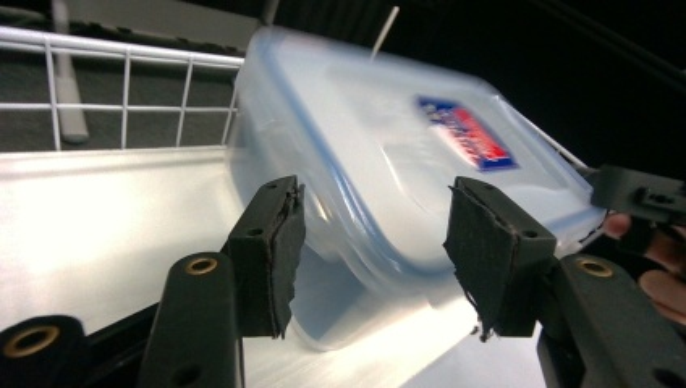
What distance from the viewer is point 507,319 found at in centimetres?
8.1

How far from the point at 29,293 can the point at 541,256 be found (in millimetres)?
355

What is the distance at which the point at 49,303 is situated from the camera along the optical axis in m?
0.275

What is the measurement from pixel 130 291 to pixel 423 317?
0.313 m

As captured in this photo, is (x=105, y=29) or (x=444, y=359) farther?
(x=105, y=29)

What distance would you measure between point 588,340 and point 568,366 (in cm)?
1.2

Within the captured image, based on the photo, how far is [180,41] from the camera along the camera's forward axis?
1.500m

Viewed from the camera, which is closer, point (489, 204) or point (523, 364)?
point (489, 204)

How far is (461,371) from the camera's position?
0.409 metres

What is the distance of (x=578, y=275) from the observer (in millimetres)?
67

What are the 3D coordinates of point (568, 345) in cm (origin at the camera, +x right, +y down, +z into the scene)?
(4.3, 2.9, 6.7)

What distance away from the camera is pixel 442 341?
0.411 metres

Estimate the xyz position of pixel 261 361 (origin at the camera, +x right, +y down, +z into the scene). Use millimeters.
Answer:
(-72, 147, 307)

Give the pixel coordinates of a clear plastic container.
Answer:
(389, 162)

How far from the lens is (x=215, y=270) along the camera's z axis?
2.70 inches

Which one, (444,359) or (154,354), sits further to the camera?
(444,359)

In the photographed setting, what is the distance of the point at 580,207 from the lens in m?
0.218

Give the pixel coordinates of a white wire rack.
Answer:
(122, 83)

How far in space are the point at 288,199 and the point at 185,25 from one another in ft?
5.593
